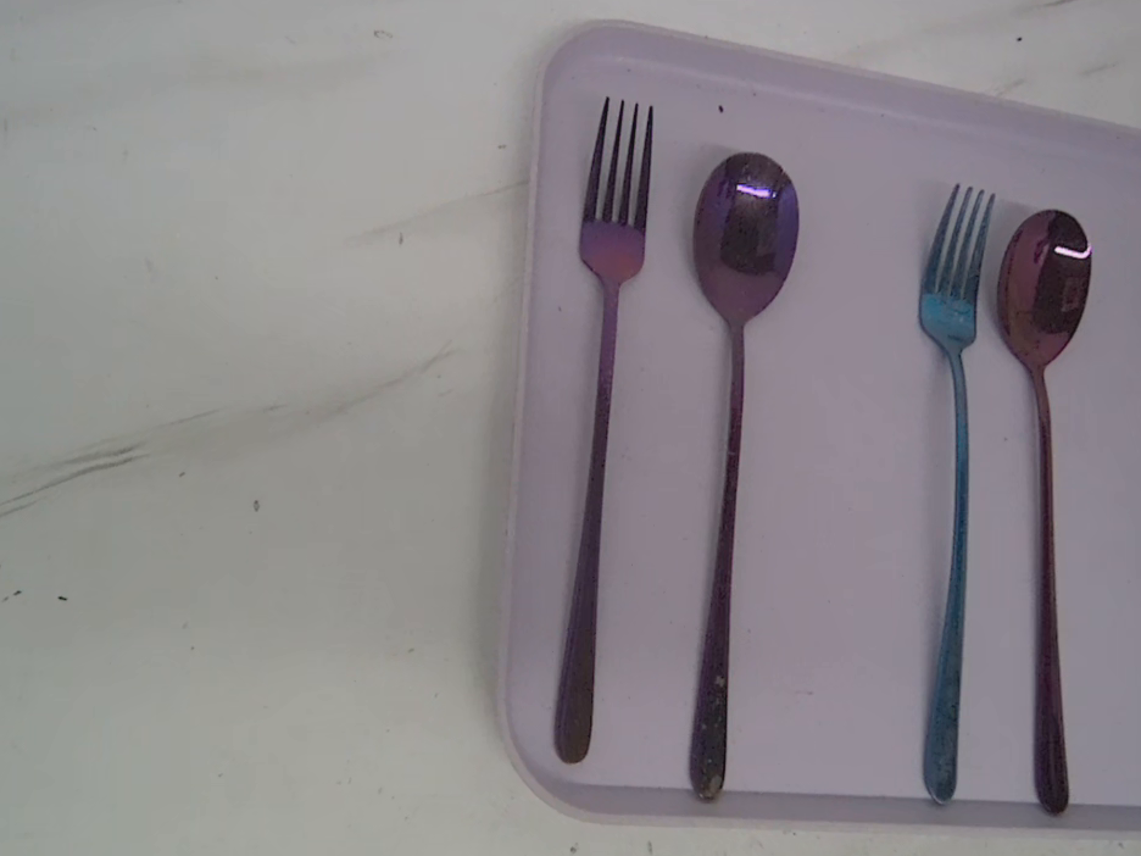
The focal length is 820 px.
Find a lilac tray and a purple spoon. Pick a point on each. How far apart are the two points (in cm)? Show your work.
Lilac tray: at (830, 548), depth ~ 28.7 cm
Purple spoon: at (745, 224), depth ~ 28.9 cm
Gap in the image plane ~ 11.1 cm
Depth gap = 28.9 - 28.7 = 0.2 cm
Total distance = sqrt(gap in the image plane**2 + depth gap**2) = sqrt(11.1**2 + 0.2**2) = 11.1 cm
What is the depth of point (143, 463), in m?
0.249
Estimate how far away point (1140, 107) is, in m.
0.369
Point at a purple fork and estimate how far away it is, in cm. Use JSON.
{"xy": [605, 395], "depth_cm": 27.8}
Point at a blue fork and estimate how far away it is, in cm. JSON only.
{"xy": [952, 298], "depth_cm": 31.8}
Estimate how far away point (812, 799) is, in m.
0.268
